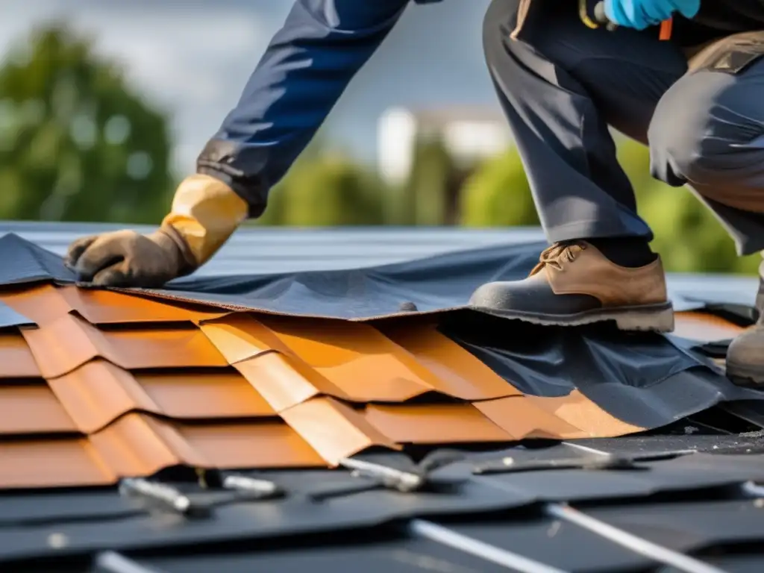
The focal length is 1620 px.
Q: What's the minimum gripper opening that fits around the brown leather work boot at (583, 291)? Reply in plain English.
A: Close to 0.12 m.
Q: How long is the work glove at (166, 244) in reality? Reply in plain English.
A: I make the work glove at (166, 244) about 0.26 m.
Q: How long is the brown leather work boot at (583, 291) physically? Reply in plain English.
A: 0.27 m, roughly.
